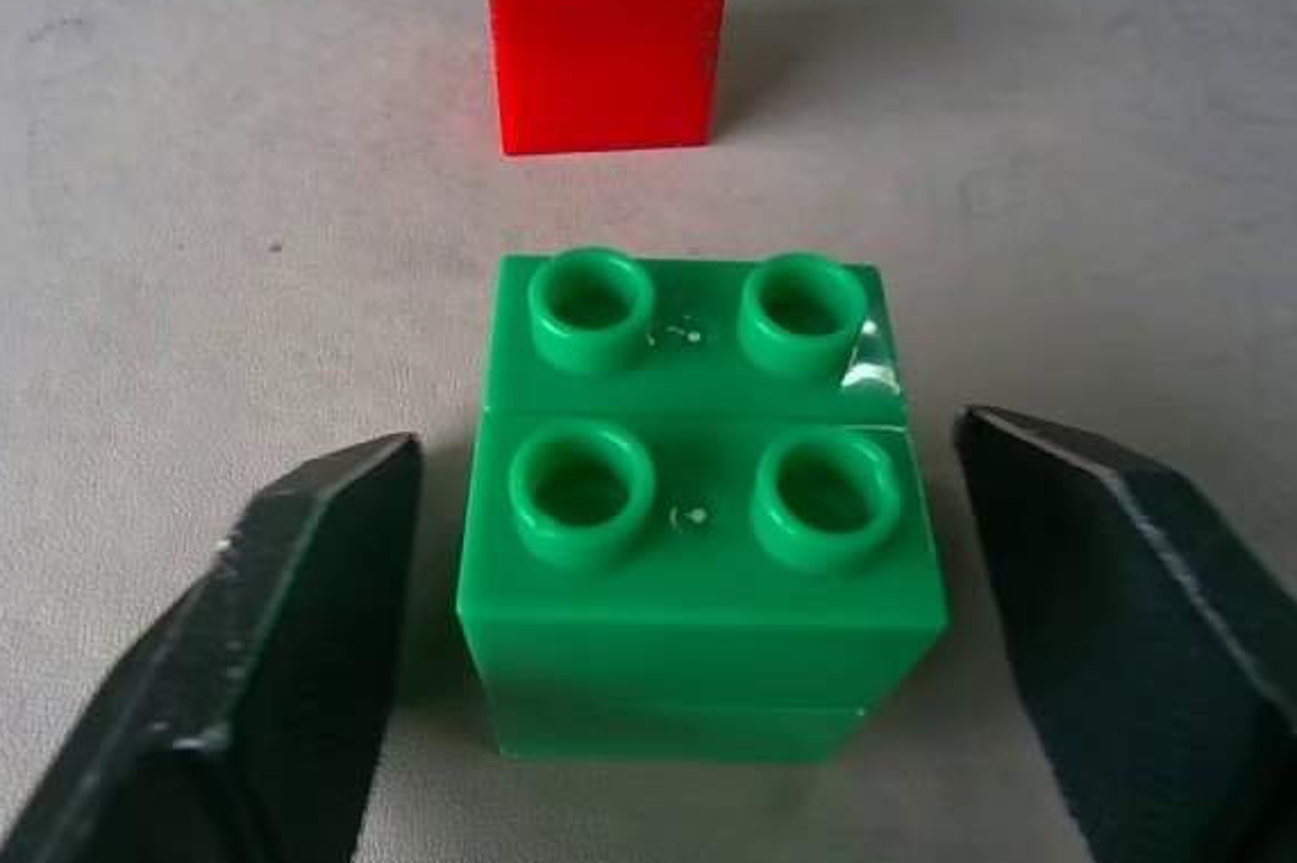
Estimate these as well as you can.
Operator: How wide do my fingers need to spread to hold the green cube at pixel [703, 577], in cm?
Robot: 3.6 cm
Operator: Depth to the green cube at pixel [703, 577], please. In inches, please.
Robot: 2.6 in
